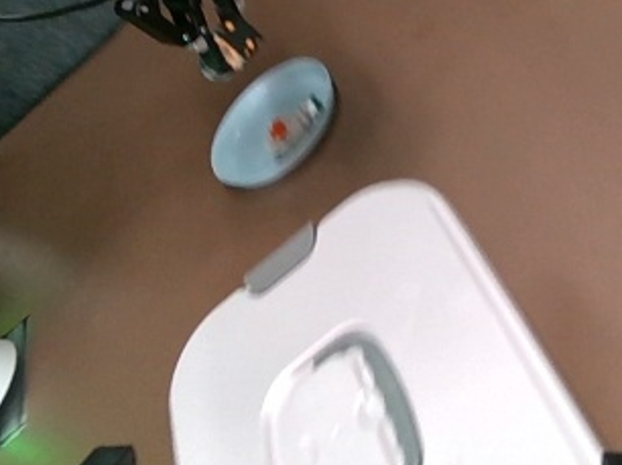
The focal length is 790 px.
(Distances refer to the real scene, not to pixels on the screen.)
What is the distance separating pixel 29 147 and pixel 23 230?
0.25 metres

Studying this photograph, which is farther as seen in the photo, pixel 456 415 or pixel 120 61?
pixel 120 61

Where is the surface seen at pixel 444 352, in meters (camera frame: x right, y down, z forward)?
(0.074, 0.066, 0.433)

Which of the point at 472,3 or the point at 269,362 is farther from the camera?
the point at 472,3

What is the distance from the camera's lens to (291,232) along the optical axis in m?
0.85

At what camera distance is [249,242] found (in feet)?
2.91

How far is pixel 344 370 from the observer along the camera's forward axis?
478mm

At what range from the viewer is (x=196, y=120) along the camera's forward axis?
112.5cm

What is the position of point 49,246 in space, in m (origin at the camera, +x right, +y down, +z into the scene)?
(-0.368, 0.018, 1.195)

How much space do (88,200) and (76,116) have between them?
278 millimetres

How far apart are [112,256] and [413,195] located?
63.4cm

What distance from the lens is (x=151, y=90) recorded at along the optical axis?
1283mm

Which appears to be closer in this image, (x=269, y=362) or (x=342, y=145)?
(x=269, y=362)

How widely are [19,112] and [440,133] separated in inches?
43.42

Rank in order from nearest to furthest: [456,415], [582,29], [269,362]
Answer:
1. [456,415]
2. [269,362]
3. [582,29]

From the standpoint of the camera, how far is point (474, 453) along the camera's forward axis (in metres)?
0.39

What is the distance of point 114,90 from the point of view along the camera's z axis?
137.4 centimetres

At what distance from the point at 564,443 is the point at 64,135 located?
1204 mm

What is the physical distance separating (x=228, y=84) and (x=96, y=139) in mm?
293

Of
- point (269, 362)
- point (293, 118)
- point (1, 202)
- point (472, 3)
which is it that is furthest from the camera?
point (1, 202)

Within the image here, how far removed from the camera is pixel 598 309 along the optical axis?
55.8 cm

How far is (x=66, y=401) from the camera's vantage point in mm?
947

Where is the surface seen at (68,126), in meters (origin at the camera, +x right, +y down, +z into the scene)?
(-0.410, -0.183, 1.410)
